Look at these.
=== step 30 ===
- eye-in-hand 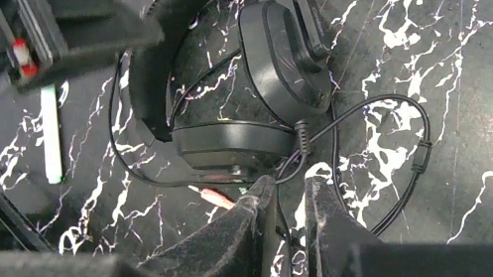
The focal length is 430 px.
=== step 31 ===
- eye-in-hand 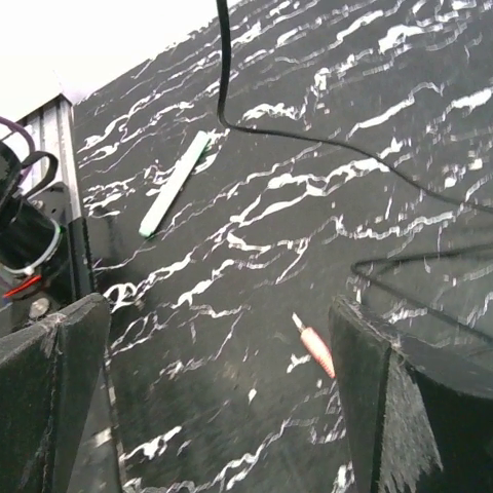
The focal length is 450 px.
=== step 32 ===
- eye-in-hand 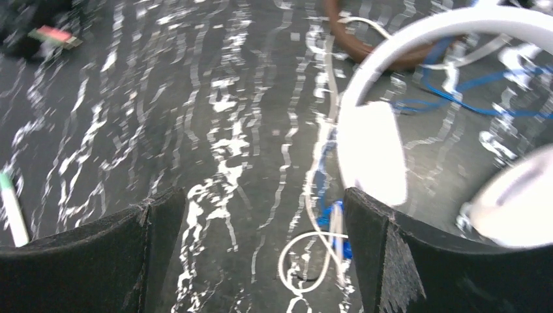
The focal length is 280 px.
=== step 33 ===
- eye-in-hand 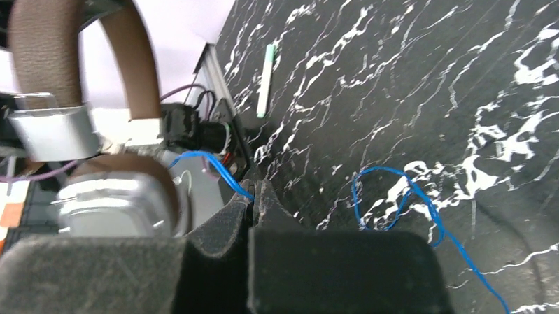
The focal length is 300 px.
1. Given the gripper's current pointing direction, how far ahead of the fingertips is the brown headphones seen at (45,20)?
approx. 5.8 centimetres
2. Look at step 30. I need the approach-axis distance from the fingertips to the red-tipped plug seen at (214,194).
approx. 9.9 centimetres
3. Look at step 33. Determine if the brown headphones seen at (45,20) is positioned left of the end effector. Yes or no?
yes
